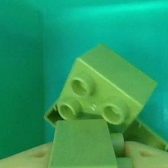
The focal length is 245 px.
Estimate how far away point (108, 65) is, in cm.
10.4
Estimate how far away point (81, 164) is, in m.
0.067
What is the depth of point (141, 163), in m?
0.072
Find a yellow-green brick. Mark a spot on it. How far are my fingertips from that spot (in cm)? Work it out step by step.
Where the fingertips would meet: at (91, 154), depth: about 9.3 cm
Yellow-green brick: at (81, 167), depth: about 6.6 cm
Ahead = object depth - fingertip depth = 6.6 - 9.3 = -2.7 cm
Right of the fingertips: about -0.3 cm
Down from the fingertips: about -0.7 cm
Straight-line distance = sqrt(ahead^2 + right^2 + down^2) = sqrt((-2.7)^2 + (-0.3)^2 + (-0.7)^2) = 2.8 cm
